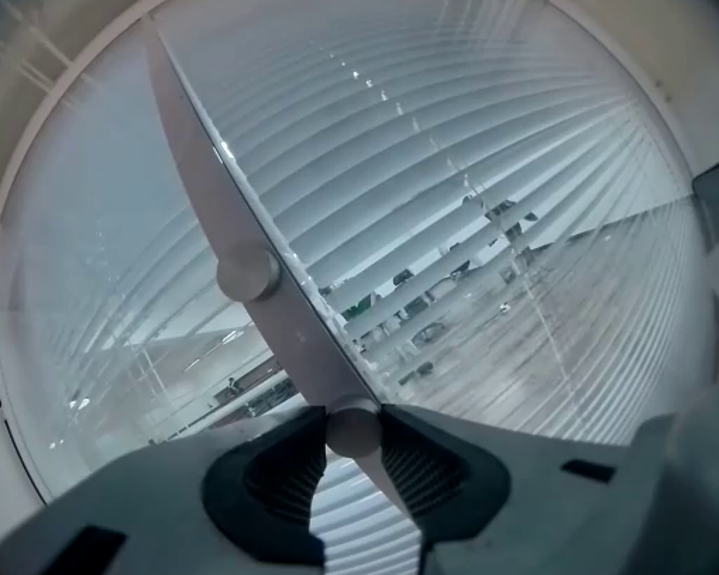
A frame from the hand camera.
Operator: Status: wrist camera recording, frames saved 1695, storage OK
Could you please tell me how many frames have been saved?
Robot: 1695 frames
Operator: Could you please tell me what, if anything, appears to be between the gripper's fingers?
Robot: A long, pale strip with round discs
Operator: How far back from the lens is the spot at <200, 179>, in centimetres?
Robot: 11.7 centimetres, roughly.
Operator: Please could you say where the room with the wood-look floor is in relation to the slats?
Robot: The room is behind the slats and is seen through the gaps between them.
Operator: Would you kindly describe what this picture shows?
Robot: A wide-angle view shows a gripper with dark ridged fingertips at a long pale strip with round discs, in front of slatted blinds with a room visible beyond them.
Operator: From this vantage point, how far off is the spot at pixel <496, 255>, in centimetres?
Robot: About 15.6 centimetres from the camera.
